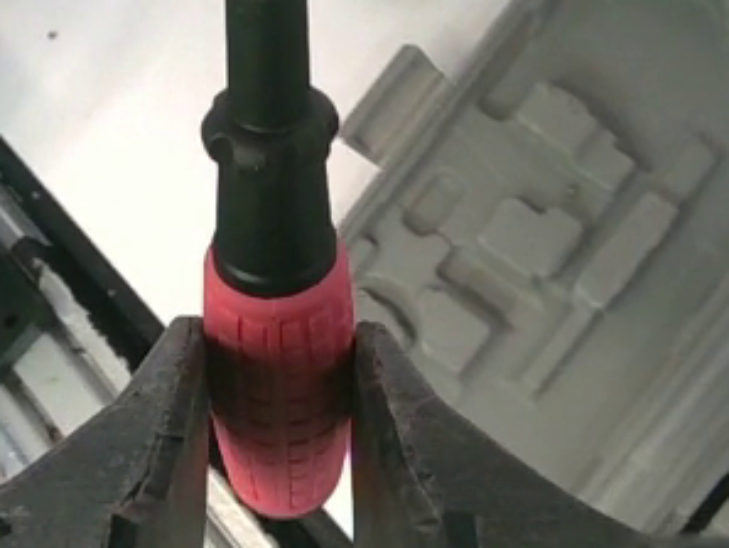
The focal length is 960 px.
depth to the spot at (560, 433): 31.5 cm
estimated 3D distance, the spot at (121, 305) to the spot at (290, 507): 25.4 cm
the spot at (20, 178) to the spot at (357, 362) depth separation: 29.4 cm
depth to the spot at (121, 305): 39.4 cm
distance camera to the spot at (646, 524): 28.7 cm
